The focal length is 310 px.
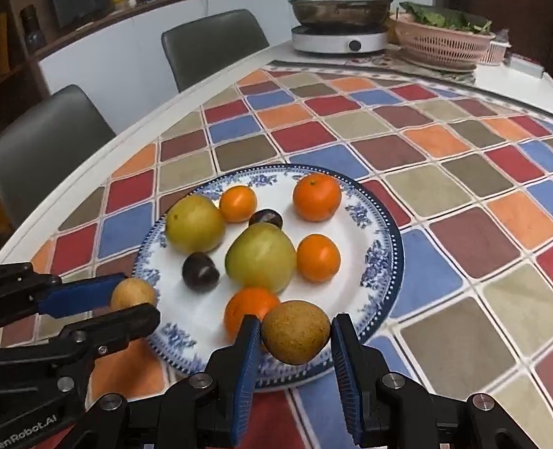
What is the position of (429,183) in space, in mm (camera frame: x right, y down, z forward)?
(154, -44, 281)

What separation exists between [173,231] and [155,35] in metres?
1.105

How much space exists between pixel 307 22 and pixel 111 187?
60.2 cm

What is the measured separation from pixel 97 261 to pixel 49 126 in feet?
2.154

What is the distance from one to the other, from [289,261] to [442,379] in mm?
127

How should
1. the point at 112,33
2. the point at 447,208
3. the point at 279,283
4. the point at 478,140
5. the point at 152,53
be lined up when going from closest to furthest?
the point at 279,283 → the point at 447,208 → the point at 478,140 → the point at 112,33 → the point at 152,53

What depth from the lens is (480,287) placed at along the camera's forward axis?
19.2cm

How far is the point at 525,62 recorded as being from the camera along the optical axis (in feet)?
1.853

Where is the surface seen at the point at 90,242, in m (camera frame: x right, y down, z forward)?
(-0.209, 0.017, 0.298)

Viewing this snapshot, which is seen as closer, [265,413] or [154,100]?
[265,413]

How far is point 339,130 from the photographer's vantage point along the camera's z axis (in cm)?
37.6

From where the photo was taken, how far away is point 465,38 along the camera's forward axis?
0.432 m

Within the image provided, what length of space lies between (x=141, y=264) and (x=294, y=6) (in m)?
0.713

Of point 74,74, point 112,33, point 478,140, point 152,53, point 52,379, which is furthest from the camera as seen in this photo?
point 152,53

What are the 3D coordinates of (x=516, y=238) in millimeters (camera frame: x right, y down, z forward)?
(217, 10, 215)

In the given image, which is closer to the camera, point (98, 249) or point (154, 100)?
point (98, 249)

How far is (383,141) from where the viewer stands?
1.131 feet

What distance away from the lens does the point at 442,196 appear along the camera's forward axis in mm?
266

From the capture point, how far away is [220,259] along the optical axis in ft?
0.811

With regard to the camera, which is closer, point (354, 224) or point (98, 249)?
point (354, 224)

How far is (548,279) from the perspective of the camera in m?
0.180

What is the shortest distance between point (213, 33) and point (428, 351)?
0.978 metres

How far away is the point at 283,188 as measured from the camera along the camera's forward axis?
0.960 feet
